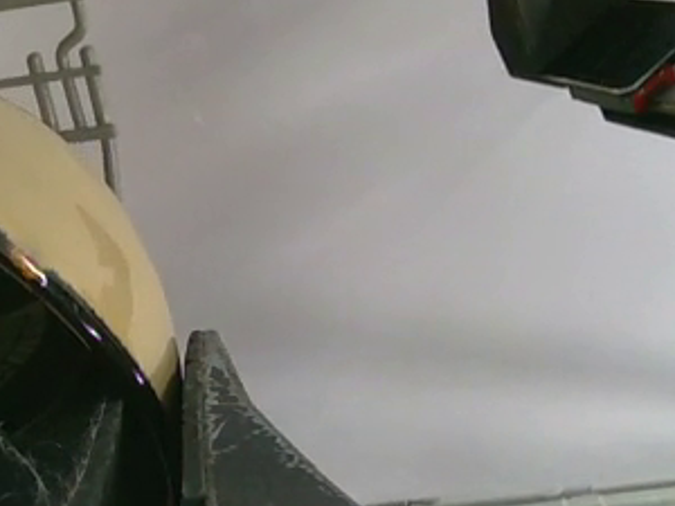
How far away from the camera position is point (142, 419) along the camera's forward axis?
110mm

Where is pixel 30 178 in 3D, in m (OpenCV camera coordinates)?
(-0.040, -0.009, 0.108)

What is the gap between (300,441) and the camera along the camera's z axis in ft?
2.54

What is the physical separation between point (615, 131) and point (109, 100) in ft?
1.09

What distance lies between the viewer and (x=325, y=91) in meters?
0.56

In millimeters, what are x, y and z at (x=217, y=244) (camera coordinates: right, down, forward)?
(-87, -7, 624)

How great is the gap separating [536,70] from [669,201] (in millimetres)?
364

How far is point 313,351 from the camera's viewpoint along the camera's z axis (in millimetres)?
706

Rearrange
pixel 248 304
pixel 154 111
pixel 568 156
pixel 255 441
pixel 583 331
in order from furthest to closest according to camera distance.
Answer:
pixel 583 331
pixel 248 304
pixel 568 156
pixel 154 111
pixel 255 441

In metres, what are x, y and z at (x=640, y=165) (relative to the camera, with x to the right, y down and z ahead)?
(0.204, -0.061, 0.627)

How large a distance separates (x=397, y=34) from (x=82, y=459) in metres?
0.48

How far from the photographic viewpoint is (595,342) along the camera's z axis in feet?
2.42

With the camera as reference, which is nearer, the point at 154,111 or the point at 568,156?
the point at 154,111

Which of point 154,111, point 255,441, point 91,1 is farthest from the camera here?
point 154,111

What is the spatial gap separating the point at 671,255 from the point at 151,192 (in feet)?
1.26

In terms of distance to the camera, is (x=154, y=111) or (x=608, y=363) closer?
(x=154, y=111)

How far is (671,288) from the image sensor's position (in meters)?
0.71

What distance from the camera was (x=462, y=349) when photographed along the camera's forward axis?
723 mm

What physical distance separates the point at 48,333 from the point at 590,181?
1.726 feet

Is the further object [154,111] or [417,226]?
[417,226]

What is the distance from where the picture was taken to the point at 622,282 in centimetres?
69.5

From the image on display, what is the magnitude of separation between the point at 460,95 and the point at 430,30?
5.2cm

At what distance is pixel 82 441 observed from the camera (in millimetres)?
92
